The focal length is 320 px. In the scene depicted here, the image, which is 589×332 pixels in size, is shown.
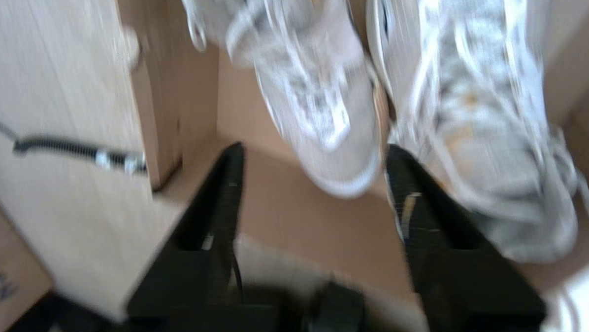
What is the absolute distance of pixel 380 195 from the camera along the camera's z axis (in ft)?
1.043

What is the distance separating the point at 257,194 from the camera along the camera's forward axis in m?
0.290

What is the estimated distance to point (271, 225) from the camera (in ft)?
0.889

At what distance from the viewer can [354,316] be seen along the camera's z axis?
421 mm

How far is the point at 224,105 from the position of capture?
1.095ft

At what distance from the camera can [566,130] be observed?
0.220 meters

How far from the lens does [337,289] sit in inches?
17.18

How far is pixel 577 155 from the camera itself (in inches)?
7.95

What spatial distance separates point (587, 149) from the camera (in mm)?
197

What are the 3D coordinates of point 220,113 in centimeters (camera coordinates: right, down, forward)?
(-8.0, -5.6, 34.0)
